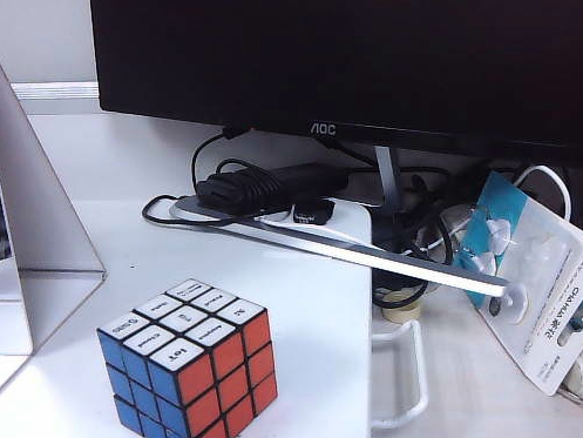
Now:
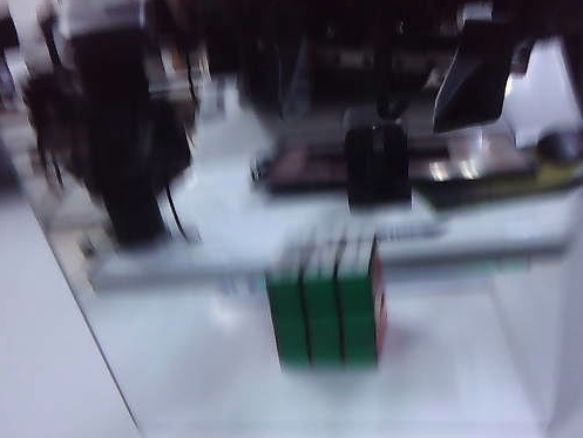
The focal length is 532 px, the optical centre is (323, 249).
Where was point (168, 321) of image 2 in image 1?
out of view
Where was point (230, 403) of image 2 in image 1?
out of view
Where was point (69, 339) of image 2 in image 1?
out of view
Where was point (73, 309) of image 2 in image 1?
out of view
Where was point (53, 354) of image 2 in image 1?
out of view
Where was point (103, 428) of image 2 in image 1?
out of view
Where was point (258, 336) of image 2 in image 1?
out of view
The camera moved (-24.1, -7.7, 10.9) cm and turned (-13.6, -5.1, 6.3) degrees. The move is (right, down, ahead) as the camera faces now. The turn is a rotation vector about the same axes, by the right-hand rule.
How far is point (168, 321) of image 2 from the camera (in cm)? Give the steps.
Match in image 1: out of view, so can't triangulate
Depth ≈ 33.7 cm
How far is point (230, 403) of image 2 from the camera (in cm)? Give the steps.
Match in image 1: out of view, so can't triangulate
Depth ≈ 28.0 cm
